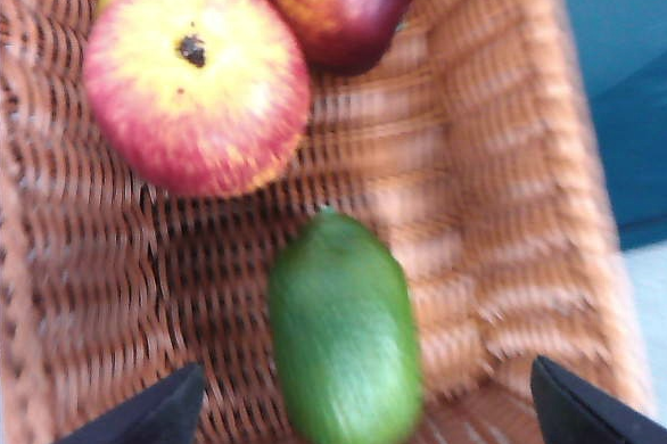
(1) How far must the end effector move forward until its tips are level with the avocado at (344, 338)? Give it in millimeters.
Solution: 37 millimeters.
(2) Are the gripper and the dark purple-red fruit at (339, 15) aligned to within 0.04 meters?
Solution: Nope.
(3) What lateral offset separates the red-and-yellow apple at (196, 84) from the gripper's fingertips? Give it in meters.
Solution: 0.051 meters to the left.
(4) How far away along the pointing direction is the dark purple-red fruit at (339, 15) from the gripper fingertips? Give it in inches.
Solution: 3.6 inches.
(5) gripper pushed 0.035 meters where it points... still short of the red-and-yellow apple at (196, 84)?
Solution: Yep.
